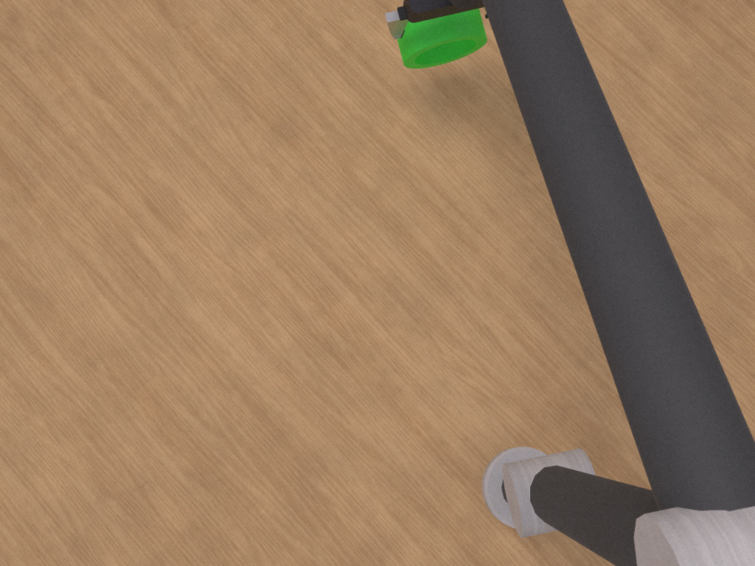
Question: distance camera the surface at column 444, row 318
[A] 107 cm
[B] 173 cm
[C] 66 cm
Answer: [A] 107 cm

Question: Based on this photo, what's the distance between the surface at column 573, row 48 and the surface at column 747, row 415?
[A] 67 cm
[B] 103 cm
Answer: [A] 67 cm

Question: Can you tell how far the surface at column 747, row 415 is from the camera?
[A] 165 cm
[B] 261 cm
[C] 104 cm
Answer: [C] 104 cm

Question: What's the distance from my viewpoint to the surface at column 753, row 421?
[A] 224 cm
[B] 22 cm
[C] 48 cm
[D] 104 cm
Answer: [D] 104 cm

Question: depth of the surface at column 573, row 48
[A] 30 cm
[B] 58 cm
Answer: [B] 58 cm

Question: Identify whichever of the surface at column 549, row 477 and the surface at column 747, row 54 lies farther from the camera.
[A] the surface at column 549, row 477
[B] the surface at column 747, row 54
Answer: [B] the surface at column 747, row 54

